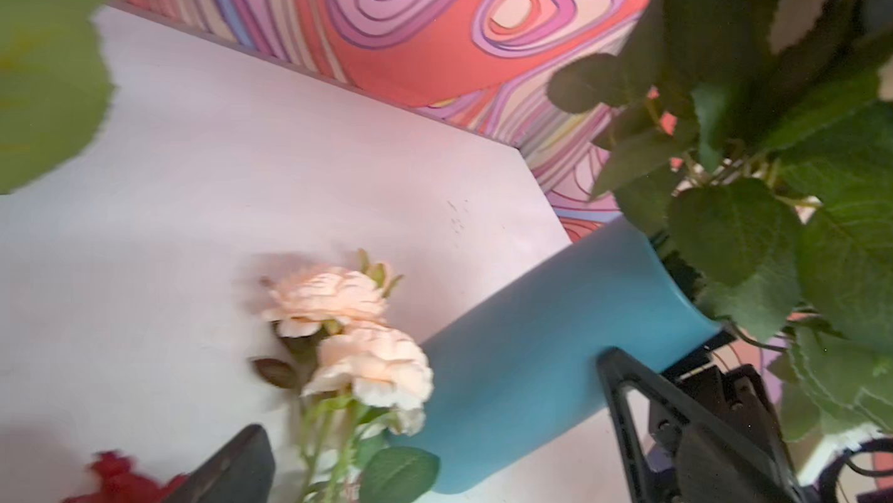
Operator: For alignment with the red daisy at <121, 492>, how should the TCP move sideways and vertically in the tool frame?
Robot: 12.9 cm to the left, 6.8 cm down
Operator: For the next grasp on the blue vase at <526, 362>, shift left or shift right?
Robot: right
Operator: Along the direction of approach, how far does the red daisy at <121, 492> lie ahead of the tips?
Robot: 3.5 cm
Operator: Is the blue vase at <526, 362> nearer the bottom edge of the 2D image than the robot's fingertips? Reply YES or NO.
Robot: NO
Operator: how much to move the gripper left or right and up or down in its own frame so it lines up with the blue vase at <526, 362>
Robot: 3.1 cm to the right, 9.3 cm down
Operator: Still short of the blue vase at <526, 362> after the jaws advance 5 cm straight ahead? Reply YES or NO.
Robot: YES
